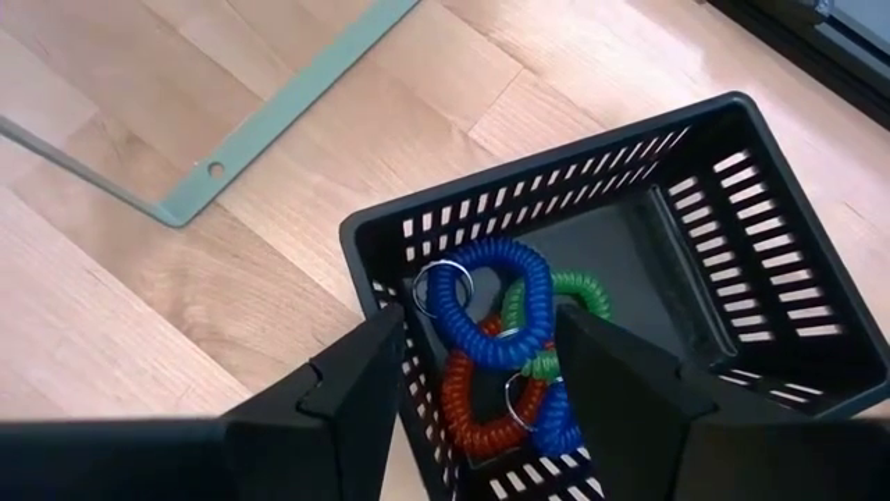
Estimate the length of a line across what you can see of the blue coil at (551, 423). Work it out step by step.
Actual size: about 2.1 cm
Opposite edges: (543, 399), (562, 455)
Size in the image = sqrt((562 - 543)^2 + (455 - 399)^2) = 59 px
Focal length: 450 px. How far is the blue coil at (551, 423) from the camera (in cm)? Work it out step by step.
Distance from the camera = focal length * actual size / size in the image = 450 * 2.1 / 59 = 16.0 cm
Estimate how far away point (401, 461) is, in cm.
17.4
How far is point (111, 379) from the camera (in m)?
0.17
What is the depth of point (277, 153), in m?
0.20
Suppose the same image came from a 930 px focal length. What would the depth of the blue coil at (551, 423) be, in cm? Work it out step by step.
Distance from the camera = focal length * actual size / size in the image = 930 * 2.1 / 59 = 33.1 cm
